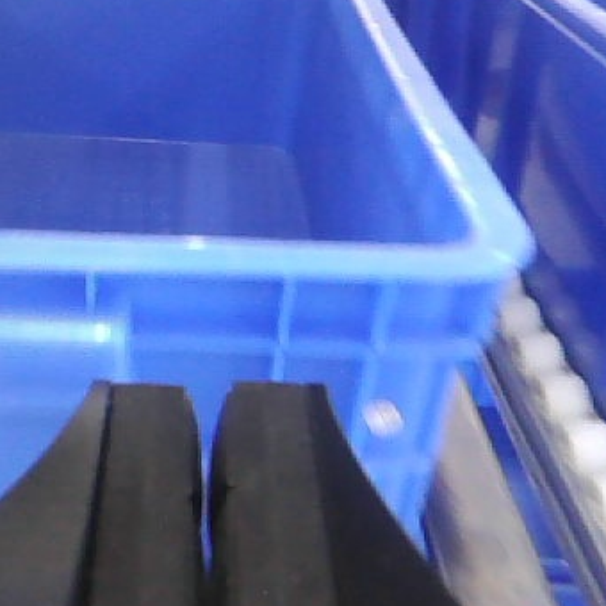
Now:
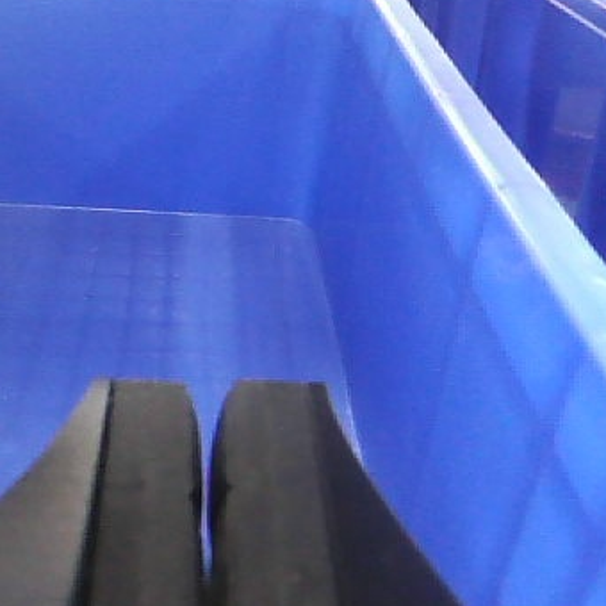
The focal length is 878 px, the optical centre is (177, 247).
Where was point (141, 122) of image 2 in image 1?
[155, 66]
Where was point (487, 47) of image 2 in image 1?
[438, 8]
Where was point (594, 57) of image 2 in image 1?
[510, 10]
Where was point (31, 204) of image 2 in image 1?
[65, 134]
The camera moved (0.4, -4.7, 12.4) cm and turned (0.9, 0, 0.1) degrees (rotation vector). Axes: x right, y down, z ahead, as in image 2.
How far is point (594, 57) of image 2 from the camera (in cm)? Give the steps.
In image 1: (510, 10)
Lens distortion: small
Corrected for the turn = (510, 10) rotated by (-0.9, 0, -0.1) degrees = (508, 24)
Disparity in x = 508 - 594 = -86 px
Pixels from centre = 508 - 177 = 331 px
Depth = (focal length * move right - pixels from centre * move ahead) / disparity = (878 * 0.4 - 331 * 12.4) / (-86) = (351.2 - 4104.4) / (-86) = -3753.2 / (-86) = 43.6 cm
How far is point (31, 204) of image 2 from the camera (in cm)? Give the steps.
In image 1: (65, 134)
Lens distortion: small
Corrected for the turn = (65, 134) rotated by (-0.9, 0, -0.1) degrees = (65, 148)
Disparity in y = 148 - 204 = -56 px
Pixels from centre = 148 - 247 = -99 px
Depth = (focal length * move down - pixels from centre * move ahead) / disparity = (878 * (-4.7) - (-99) * 12.4) / (-56) = (-4126.6 - (-1227.6)) / (-56) = -2899 / (-56) = 51.8 cm
